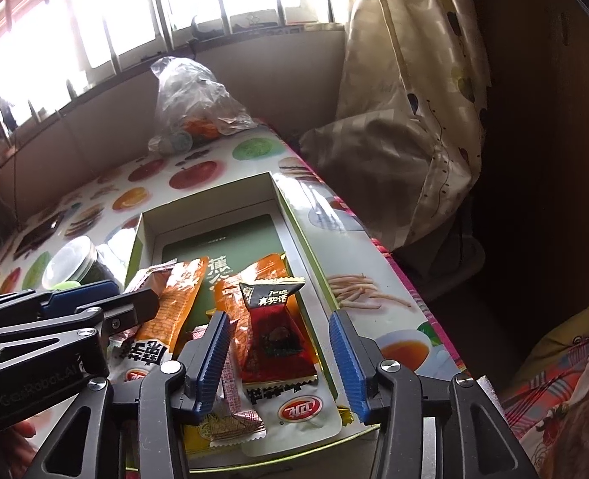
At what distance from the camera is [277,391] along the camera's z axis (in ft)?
0.381

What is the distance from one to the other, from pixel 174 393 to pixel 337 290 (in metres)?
0.143

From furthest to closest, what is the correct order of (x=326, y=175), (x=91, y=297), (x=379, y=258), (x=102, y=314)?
(x=326, y=175) → (x=379, y=258) → (x=91, y=297) → (x=102, y=314)

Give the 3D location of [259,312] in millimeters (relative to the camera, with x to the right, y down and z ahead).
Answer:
(-18, 37, 128)

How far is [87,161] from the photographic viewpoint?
0.490 metres

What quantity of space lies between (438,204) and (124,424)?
21.43 inches

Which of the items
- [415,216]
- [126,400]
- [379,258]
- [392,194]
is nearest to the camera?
[126,400]

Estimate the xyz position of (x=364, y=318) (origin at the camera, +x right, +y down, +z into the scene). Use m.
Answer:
(0.049, 0.054, 0.169)

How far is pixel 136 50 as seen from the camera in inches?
16.83

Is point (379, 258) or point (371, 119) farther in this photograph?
point (371, 119)

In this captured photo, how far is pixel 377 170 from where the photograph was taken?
51.9 centimetres

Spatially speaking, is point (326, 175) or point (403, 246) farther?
point (326, 175)

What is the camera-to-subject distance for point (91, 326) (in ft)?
0.256

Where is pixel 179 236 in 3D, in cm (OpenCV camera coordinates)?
(-12.1, -0.4, 25.7)

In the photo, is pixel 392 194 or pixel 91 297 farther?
pixel 392 194

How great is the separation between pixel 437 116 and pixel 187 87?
46.9 centimetres

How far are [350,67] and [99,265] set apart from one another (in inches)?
25.60

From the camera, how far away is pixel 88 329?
0.217ft

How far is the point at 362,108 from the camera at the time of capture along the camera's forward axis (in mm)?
582

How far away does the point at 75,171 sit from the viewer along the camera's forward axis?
48.5 cm

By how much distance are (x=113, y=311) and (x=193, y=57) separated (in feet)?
1.954

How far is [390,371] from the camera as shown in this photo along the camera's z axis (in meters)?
0.073

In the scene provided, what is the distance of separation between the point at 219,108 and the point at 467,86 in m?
0.477
